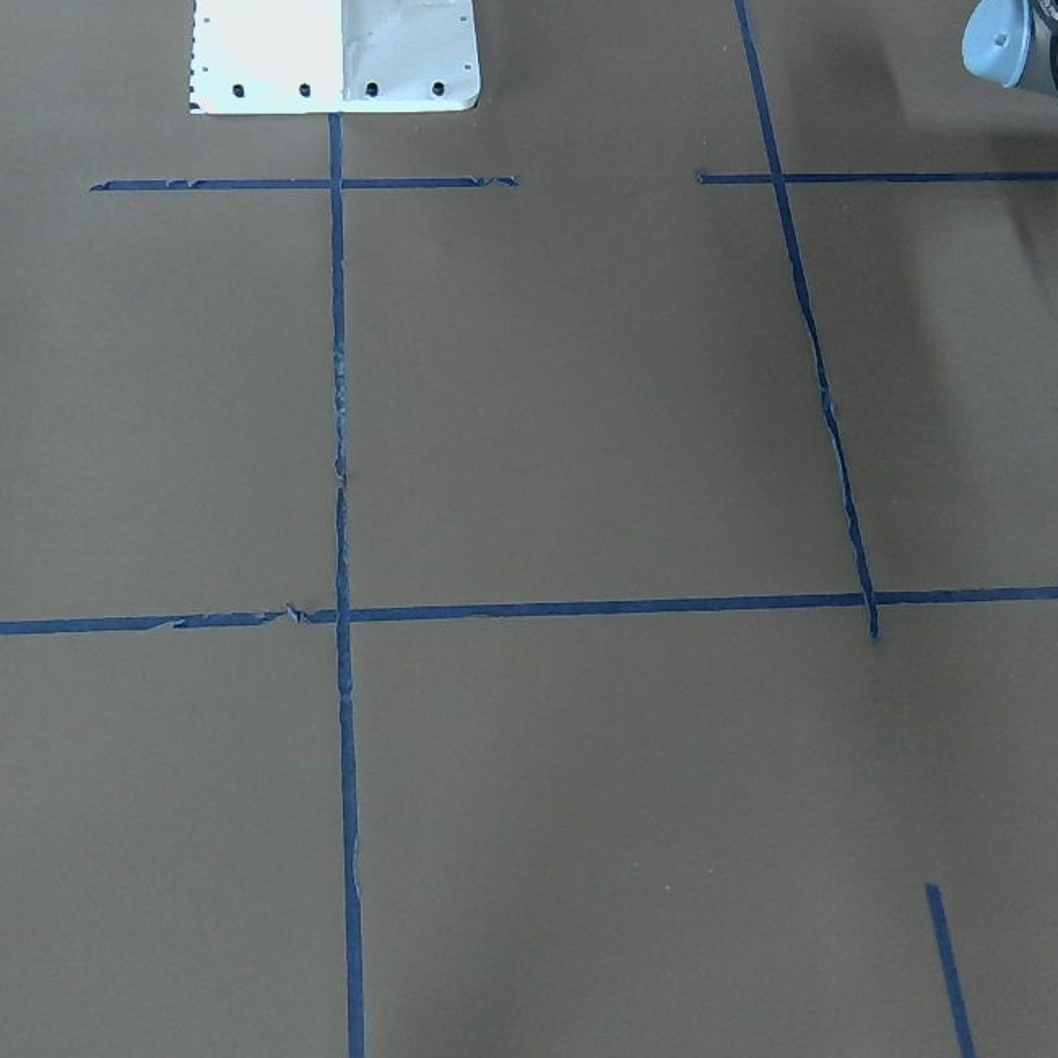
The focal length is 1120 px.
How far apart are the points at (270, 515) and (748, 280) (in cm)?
46.1
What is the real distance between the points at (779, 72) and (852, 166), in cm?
12.3
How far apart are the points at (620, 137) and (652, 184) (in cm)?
5.7
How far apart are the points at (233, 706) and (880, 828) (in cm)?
46.4
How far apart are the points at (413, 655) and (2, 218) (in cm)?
52.1
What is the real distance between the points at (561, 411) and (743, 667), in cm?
24.5
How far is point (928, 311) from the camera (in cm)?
96.8
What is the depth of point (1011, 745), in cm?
81.6
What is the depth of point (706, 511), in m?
0.882
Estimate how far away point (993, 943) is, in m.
0.757
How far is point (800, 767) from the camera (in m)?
0.807
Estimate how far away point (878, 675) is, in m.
0.838
